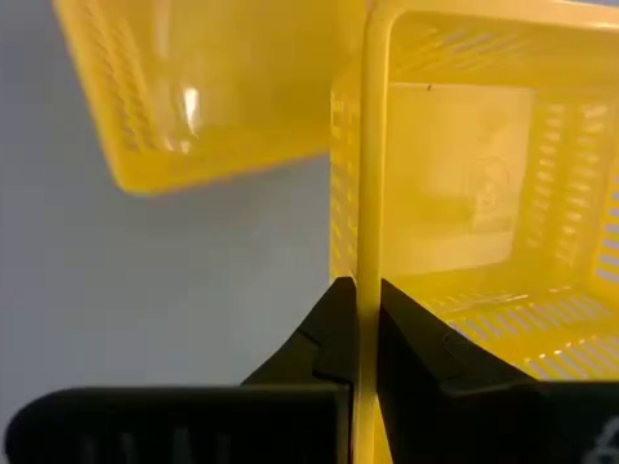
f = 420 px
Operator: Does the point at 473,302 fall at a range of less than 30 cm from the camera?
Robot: Yes.
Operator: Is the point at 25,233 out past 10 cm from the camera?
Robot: Yes.
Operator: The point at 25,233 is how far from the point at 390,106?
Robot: Somewhere around 19.1 cm.
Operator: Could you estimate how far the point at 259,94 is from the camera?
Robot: It's 22.8 cm away.
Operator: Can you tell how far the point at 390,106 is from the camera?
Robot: 17.7 cm or so.
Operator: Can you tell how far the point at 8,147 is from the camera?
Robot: Roughly 21.1 cm from the viewpoint.
